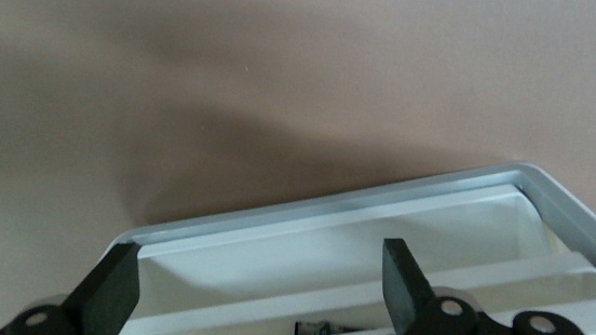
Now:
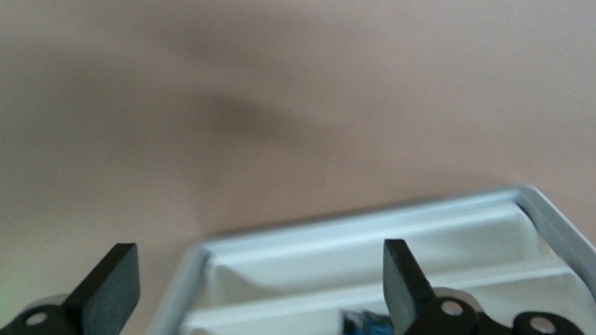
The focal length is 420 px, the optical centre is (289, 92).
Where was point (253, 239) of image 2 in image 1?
[191, 226]
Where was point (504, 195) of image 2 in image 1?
[501, 174]
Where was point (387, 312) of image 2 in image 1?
[354, 322]
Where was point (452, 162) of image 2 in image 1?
[439, 134]
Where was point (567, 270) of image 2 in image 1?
[588, 269]
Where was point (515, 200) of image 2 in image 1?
[514, 181]
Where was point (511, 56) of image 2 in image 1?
[517, 0]
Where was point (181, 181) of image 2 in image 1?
[103, 153]
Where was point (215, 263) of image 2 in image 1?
[141, 255]
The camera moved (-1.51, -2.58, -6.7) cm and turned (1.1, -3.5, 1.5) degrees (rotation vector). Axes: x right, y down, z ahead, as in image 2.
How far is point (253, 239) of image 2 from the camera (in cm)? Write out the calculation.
In image 1: (191, 226)
Lens distortion: small
With the camera's turn undone = (191, 226) rotated by (-1.1, 3.5, -1.5) degrees = (221, 235)
Shift in x = 221 - 253 = -32 px
Pixels from centre = 221 - 289 = -68 px
Depth = (focal length · move right - pixels from centre · move ahead) / shift = (420 · (-1.51) - (-68) · (-6.7)) / (-32) = (-634.2 - 455.6) / (-32) = -1089.8 / (-32) = 34.1 cm
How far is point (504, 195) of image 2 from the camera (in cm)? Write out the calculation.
In image 1: (501, 174)
Lens distortion: small
With the camera's turn undone = (501, 174) rotated by (-1.1, 3.5, -1.5) degrees = (537, 179)
Shift in x = 537 - 504 = 33 px
Pixels from centre = 537 - 289 = 248 px
Depth = (focal length · move right - pixels from centre · move ahead) / shift = (420 · (-1.51) - 248 · (-6.7)) / 33 = (-634.2 - (-1661.6)) / 33 = 1027.4 / 33 = 31.1 cm
